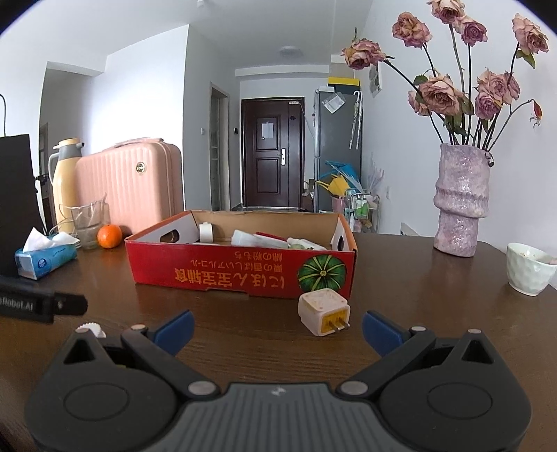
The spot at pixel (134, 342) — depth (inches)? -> about 3 inches
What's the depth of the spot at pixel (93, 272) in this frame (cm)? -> about 39 centimetres
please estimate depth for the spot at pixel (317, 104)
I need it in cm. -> about 265 centimetres
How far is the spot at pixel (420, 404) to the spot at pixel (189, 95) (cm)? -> about 326 centimetres
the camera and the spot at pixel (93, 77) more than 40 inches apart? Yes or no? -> yes
